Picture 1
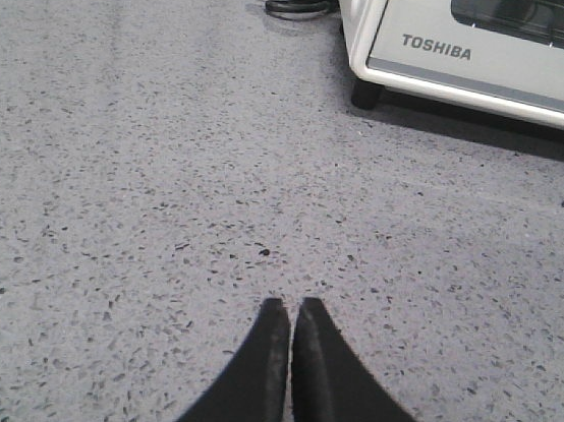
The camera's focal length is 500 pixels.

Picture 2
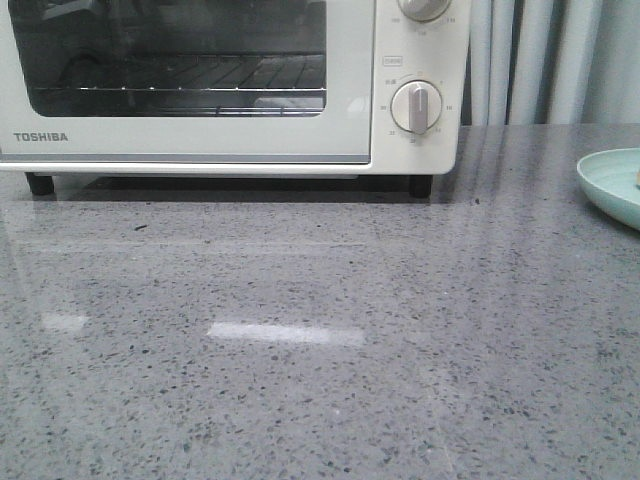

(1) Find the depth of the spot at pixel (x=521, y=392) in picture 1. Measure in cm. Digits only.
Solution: 16.6
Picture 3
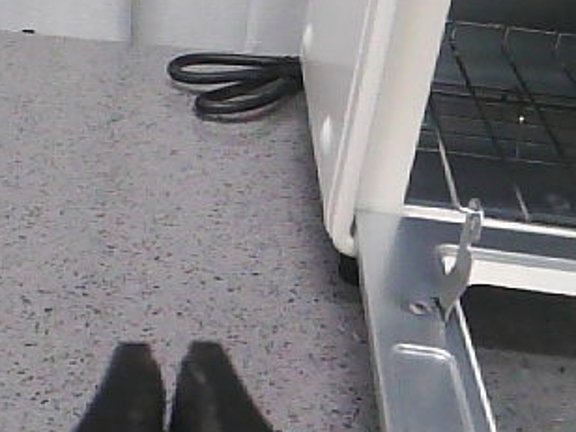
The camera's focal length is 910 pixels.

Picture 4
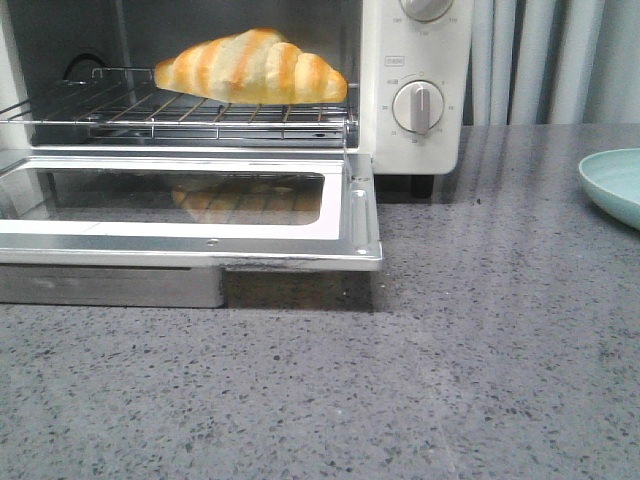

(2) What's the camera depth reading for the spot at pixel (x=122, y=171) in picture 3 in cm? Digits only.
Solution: 44.9
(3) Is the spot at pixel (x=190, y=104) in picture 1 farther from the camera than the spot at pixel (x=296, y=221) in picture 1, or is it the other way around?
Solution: spot at pixel (x=190, y=104) in picture 1
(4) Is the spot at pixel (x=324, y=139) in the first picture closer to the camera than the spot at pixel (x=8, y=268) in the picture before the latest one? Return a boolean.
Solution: true
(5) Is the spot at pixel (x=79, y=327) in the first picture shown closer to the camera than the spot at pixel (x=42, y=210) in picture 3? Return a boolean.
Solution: true
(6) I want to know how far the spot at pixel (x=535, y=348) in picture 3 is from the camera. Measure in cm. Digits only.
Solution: 36.6
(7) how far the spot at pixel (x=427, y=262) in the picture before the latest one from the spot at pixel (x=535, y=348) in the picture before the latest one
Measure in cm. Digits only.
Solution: 6.3
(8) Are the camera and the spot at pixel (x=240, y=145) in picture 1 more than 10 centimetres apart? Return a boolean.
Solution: true
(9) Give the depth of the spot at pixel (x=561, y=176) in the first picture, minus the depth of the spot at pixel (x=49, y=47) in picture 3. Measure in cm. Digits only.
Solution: -28.8
